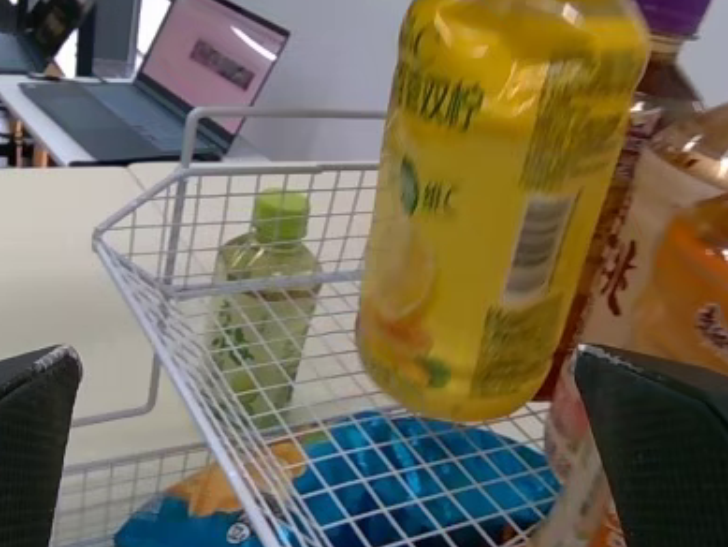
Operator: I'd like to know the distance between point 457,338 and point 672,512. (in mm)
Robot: 119 mm
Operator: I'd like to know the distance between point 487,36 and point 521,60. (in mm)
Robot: 10 mm
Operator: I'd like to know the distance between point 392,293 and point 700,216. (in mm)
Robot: 78 mm
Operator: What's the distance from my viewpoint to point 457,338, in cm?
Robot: 20.1 cm
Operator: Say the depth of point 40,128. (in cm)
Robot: 97.6 cm
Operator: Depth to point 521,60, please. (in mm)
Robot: 171 mm
